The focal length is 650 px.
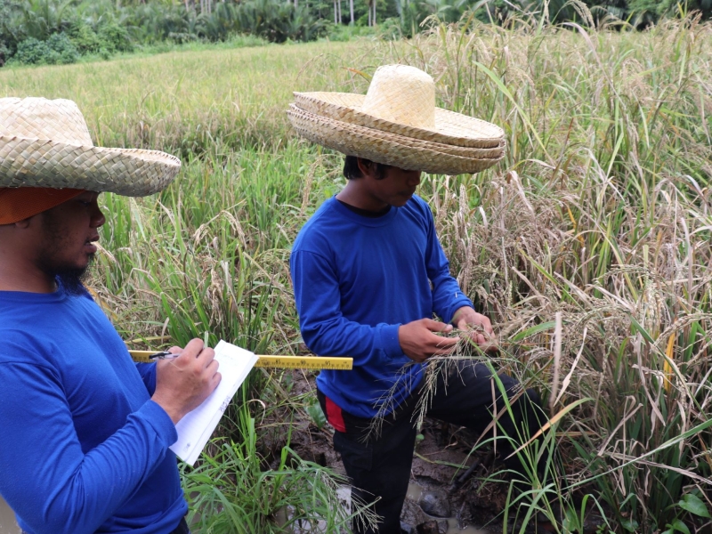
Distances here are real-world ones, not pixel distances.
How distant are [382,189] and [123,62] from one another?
1427cm

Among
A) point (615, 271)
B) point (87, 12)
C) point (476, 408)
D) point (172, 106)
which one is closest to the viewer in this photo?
point (615, 271)

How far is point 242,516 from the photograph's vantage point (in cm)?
197

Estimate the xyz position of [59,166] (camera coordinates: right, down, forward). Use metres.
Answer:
(-0.53, -0.18, 1.15)

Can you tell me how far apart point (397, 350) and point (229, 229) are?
187 cm

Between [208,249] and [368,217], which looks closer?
[368,217]

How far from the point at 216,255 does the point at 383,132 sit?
4.50ft

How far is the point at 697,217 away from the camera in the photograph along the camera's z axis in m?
2.29

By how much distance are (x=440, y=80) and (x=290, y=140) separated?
155 centimetres

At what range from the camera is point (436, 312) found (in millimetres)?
2152

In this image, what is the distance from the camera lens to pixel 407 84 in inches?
75.0

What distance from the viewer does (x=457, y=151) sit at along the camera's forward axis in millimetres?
1814

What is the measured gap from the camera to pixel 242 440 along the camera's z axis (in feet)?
7.86

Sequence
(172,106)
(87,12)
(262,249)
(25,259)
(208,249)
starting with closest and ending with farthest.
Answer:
1. (25,259)
2. (208,249)
3. (262,249)
4. (172,106)
5. (87,12)

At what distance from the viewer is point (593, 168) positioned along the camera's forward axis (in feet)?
9.52

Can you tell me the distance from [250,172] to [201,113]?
76.2 inches

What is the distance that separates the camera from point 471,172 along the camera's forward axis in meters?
1.93

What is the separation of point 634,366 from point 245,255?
1628mm

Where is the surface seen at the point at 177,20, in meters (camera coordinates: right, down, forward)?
(-7.48, -10.31, 27.11)

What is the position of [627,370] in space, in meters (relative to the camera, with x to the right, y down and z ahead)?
(0.75, 0.29, 1.79)

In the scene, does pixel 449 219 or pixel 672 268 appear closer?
pixel 672 268

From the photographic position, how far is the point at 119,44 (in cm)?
2212

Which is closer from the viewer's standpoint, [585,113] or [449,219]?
[449,219]
